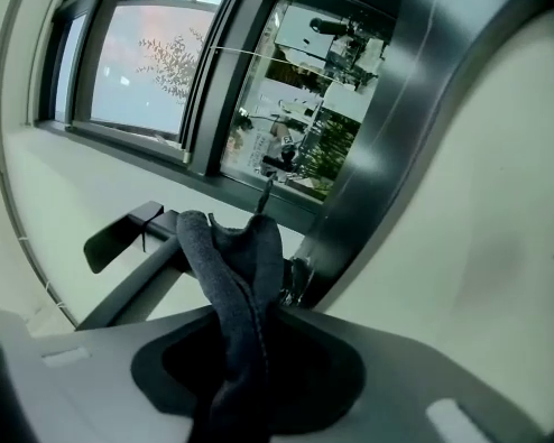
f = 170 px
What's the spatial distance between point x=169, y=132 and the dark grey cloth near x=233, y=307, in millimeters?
Just about 620 millimeters.
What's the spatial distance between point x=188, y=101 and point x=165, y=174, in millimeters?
Just about 232 millimeters.
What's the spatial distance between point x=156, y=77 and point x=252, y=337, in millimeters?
Just about 762 millimeters.
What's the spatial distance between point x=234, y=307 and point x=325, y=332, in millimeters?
Just about 48 millimeters.
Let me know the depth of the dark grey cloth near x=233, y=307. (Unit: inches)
The camera is 3.3 inches from the dark grey cloth near x=233, y=307.
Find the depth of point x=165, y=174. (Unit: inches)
Approximately 17.1 inches.
